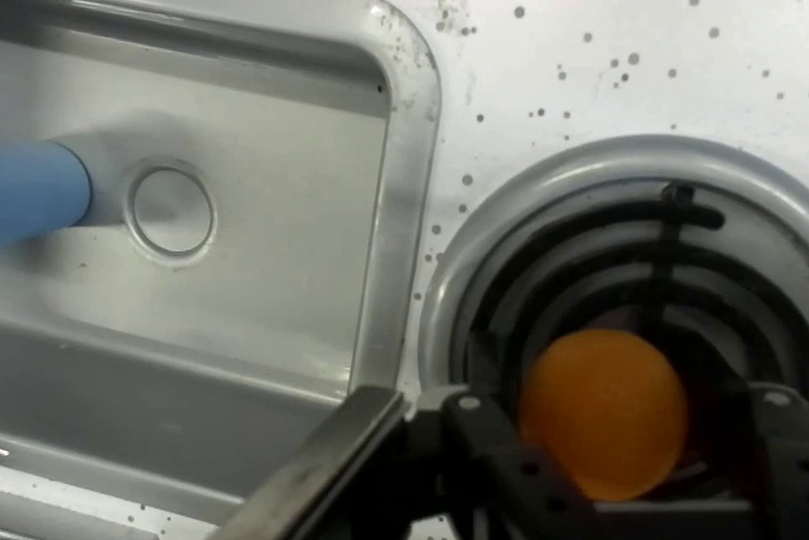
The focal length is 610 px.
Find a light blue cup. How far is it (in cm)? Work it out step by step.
Pixel: (22, 186)
Edges: (22, 143), (22, 239)
Size in pixels = 239 - 143 = 96 px
True size ~ 3.8 cm
Distance from the camera = focal length * true size / size in pixels = 610 * 3.8 / 96 = 24.1 cm
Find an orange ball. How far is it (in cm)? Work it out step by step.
Pixel: (601, 402)
Edges: (544, 351), (673, 468)
Size in pixels = sqrt((673 - 544)**2 + (468 - 351)**2) = 174 px
True size ~ 3.9 cm
Distance from the camera = focal length * true size / size in pixels = 610 * 3.9 / 174 = 13.7 cm
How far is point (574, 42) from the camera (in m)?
0.162
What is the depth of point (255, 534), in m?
0.088
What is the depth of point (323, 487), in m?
0.099
